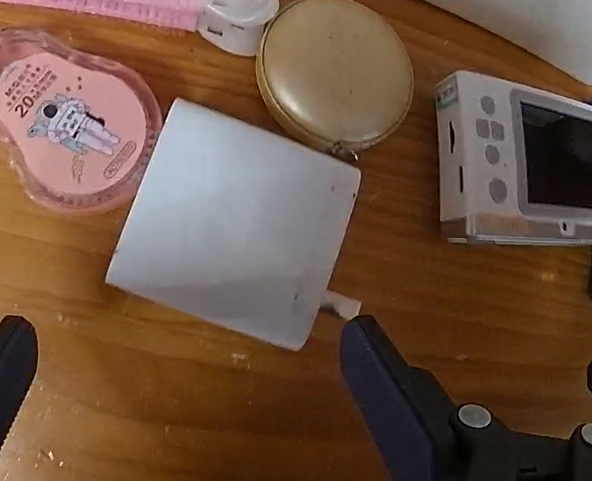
Query: At which pixel can you see the pink correction tape, and how far away, in centimeters? Answer none if you can't see it.
Result: [66, 130], 11.7cm
Query: Between point [457, 336] and point [92, 440], what's the distance? Answer in centimeters. Number only.
Result: 13.5
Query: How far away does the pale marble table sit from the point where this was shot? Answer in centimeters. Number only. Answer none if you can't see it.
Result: none
Query: At which pixel can you see the white charger, and how far away, in centimeters? Answer none if you can't see it.
Result: [236, 221], 11.7cm
Query: Find a round gold tin. Give the pixel, then the depth in centimeters. Answer none if you can't see it.
Result: [336, 71], 14.1cm
Query: Tell me the distance from the viewpoint to point [371, 237]. Answer in centimeters. Number only.
Result: 16.0
